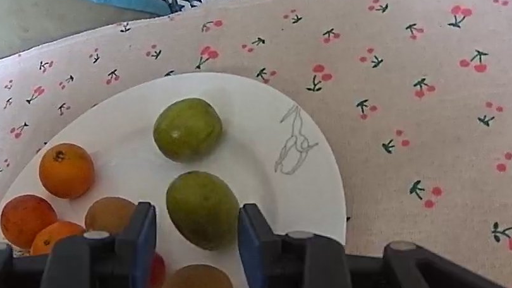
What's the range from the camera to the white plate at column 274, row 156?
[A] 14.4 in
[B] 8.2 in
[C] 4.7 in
B
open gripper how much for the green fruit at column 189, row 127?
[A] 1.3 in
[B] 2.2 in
A
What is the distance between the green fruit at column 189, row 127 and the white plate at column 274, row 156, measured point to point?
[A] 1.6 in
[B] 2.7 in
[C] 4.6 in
A
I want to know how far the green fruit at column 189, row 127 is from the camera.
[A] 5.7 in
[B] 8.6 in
B
